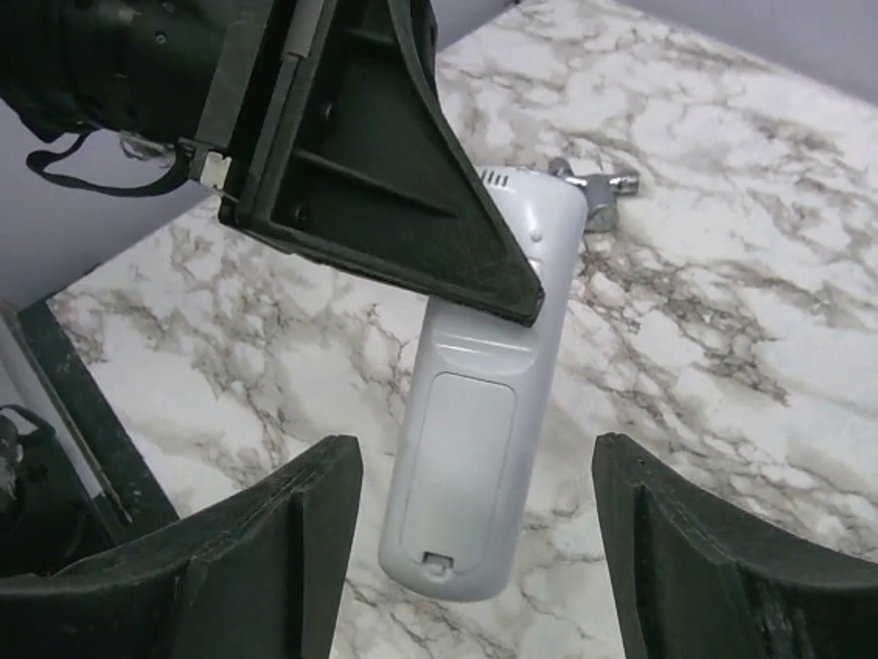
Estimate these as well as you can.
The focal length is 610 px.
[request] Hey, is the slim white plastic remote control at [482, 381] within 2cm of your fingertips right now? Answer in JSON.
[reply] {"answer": false}
